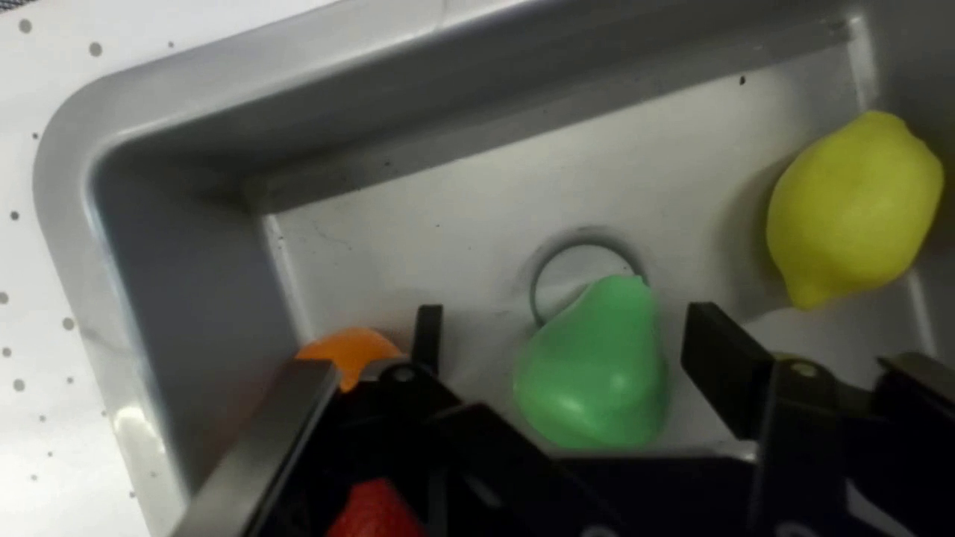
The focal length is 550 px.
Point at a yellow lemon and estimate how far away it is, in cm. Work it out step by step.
Pixel: (853, 212)
Edge pixels: (813, 143), (894, 279)
Apparent size = sqrt((894 - 813)**2 + (279 - 143)**2) = 158 px
True size ~ 4.0 cm
Depth = focal length * true size / apparent size = 550 * 4.0 / 158 = 13.9 cm
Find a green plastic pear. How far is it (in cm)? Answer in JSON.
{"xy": [597, 373], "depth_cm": 13.7}
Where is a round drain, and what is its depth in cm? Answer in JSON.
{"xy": [571, 280], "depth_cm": 17.1}
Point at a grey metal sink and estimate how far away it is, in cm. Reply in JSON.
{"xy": [71, 156], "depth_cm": 12.5}
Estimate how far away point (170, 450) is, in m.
0.131
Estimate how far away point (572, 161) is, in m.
0.168
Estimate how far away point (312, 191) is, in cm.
17.9
